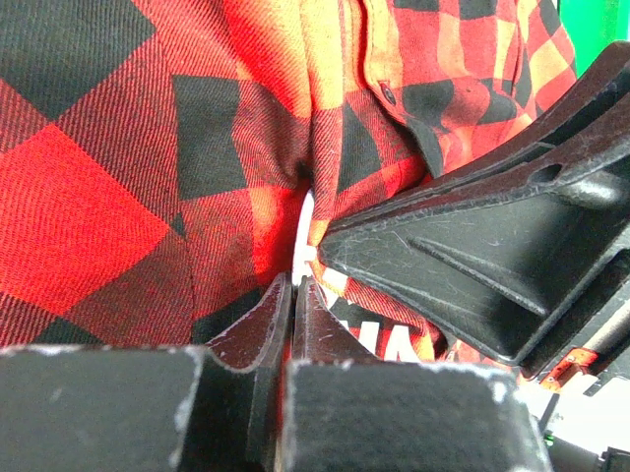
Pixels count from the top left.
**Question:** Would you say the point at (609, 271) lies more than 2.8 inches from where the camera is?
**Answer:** Yes

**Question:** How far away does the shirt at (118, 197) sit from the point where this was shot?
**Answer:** Approx. 4.2 inches

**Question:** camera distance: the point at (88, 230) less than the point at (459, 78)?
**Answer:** Yes

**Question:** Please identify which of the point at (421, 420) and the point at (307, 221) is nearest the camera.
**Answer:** The point at (421, 420)

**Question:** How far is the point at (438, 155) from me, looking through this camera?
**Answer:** Approx. 7.1 inches

